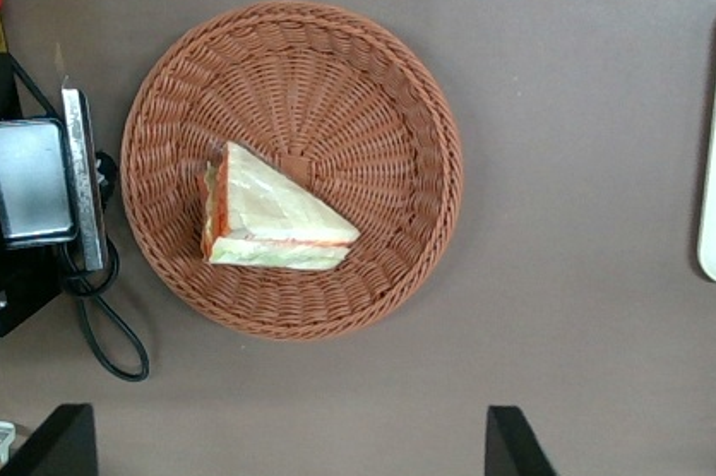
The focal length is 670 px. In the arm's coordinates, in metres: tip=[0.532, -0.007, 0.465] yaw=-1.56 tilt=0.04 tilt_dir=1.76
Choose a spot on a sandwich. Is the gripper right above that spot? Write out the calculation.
Sandwich: at (273, 221)
Spot straight below the gripper: (346, 175)
Error right in the picture ≈ -0.055 m
Error up in the picture ≈ -0.026 m
Picture right, in the arm's axes = (cos(yaw), sin(yaw)) = (cos(-1.56), sin(-1.56)) = (0.011, -1.000)
Picture up, in the arm's axes = (-sin(yaw), cos(yaw)) = (1.000, 0.011)
Move = error right * picture right + error up * picture up = -0.055 * (0.011, -1.000) + (-0.026) * (1.000, 0.011) = (-0.027, 0.055) m
New position = tip + move = (0.532, -0.007) + (-0.027, 0.055) = (0.505, 0.048) m
Distance to move = sqrt((-0.027)^2 + 0.055^2) = 0.061 m
Lined up (within 0.02 m)? 0.061 >= 0.02, so no
